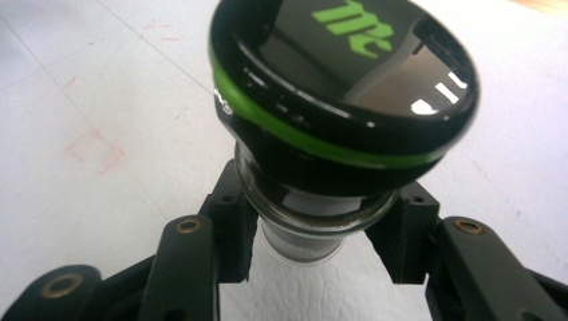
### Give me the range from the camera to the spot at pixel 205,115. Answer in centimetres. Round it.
Close to 24 centimetres.

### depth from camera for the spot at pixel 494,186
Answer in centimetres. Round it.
About 20 centimetres from the camera.

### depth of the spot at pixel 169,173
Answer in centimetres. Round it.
21 centimetres or so.

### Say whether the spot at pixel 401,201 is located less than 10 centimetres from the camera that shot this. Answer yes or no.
yes

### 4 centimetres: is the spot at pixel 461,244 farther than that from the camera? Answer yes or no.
yes

